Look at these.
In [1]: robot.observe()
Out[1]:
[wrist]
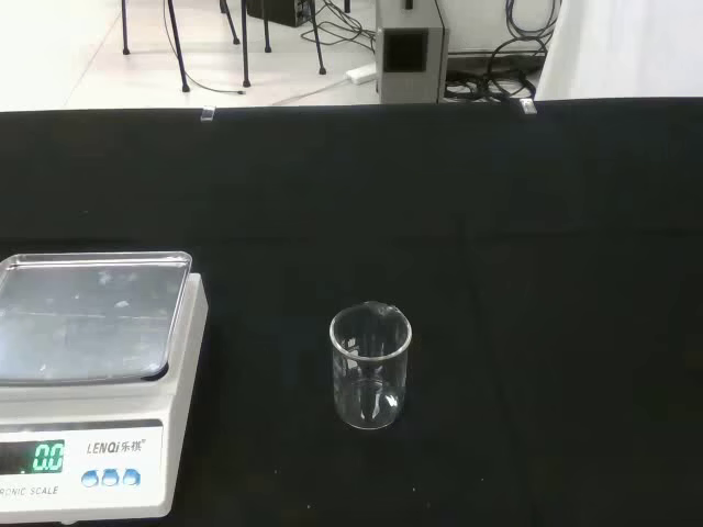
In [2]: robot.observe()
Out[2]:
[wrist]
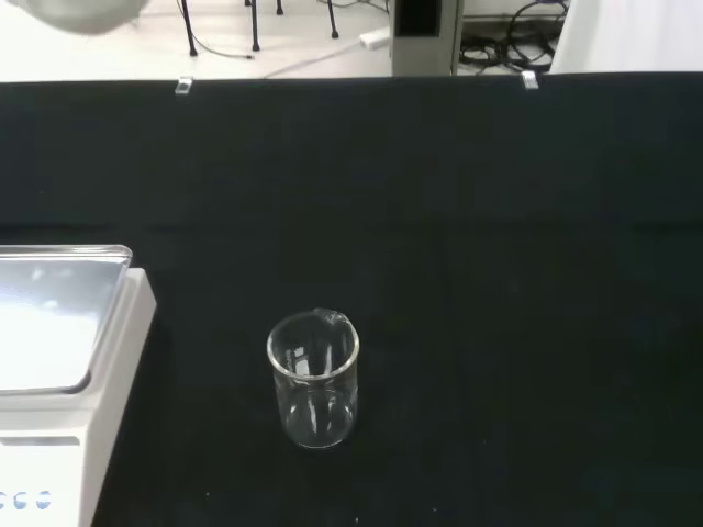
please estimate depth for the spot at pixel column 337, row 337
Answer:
53.8cm.
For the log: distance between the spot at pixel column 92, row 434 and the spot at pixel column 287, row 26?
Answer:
249.9cm.
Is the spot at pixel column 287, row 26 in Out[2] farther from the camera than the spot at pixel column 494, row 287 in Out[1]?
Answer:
Yes.
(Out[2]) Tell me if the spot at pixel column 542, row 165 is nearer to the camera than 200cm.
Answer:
Yes.
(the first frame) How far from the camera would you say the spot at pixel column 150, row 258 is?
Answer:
66.1cm.
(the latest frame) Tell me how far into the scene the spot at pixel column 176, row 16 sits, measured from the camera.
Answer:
281.7cm.
